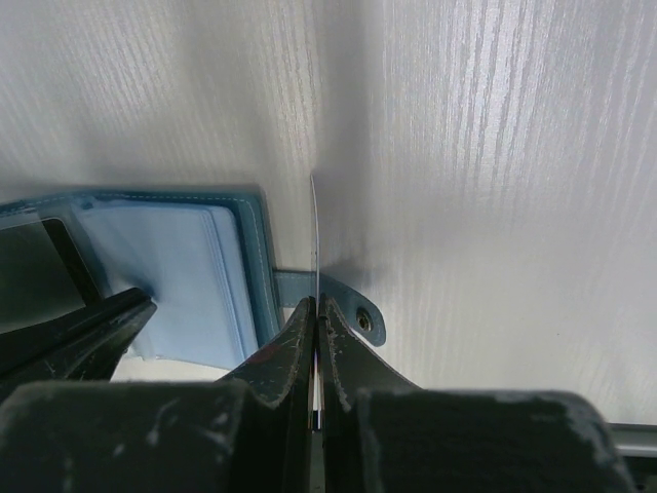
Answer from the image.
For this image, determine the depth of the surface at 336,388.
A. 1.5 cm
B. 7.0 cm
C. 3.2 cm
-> B. 7.0 cm
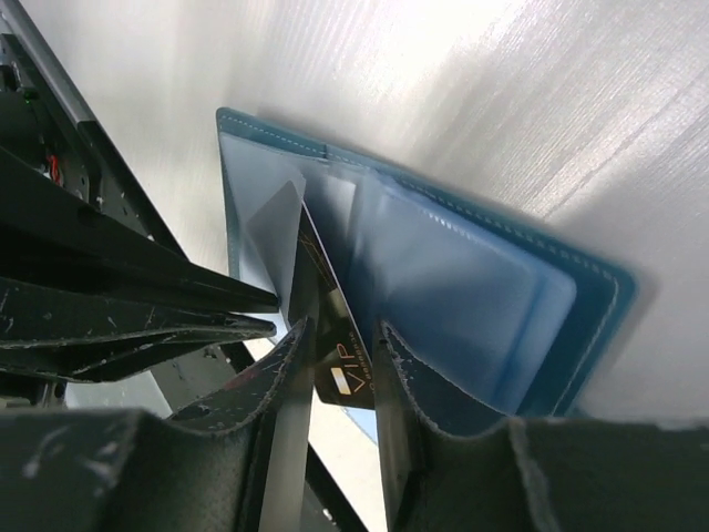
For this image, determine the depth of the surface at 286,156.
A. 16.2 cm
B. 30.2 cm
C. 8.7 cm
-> A. 16.2 cm
